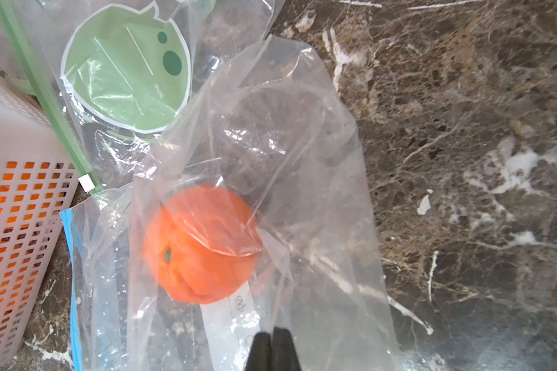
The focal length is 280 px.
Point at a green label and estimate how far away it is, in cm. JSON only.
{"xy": [126, 61], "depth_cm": 21.8}
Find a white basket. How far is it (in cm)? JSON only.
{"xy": [19, 178], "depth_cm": 23.9}
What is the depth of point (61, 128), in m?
0.253
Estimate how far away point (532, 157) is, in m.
0.145
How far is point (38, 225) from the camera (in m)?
0.281
